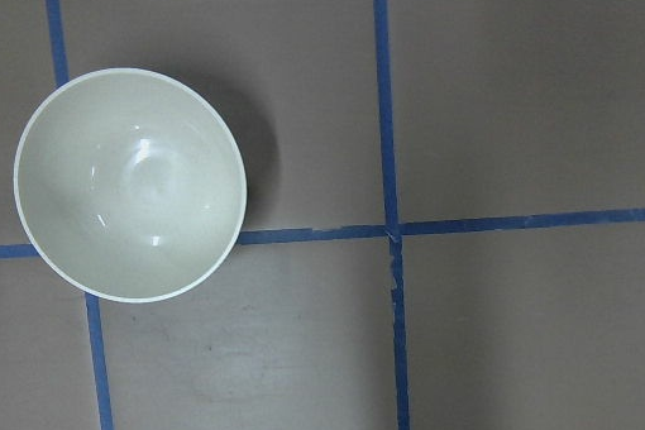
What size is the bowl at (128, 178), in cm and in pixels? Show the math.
True size ≈ 15.4 cm
Edges: (130, 68), (130, 301)
Size in the image = 301 − 68 = 233 px
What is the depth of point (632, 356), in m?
0.47
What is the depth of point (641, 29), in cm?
43.7
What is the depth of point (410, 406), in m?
0.48
